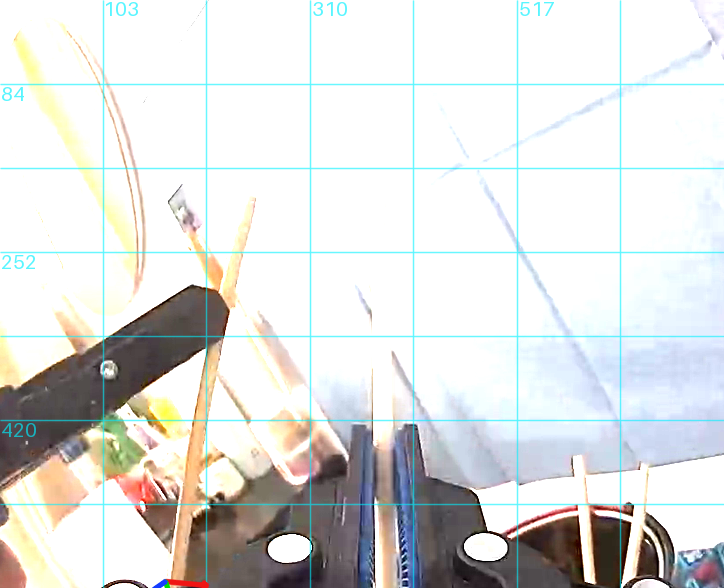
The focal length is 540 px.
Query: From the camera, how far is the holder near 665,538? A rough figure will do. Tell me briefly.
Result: About 0.17 meters.
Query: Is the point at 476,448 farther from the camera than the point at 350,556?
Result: Yes
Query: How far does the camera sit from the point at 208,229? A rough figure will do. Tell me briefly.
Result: Depth: 0.68 meters.
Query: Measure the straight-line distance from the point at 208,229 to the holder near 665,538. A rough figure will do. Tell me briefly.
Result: Looks like 0.62 meters.
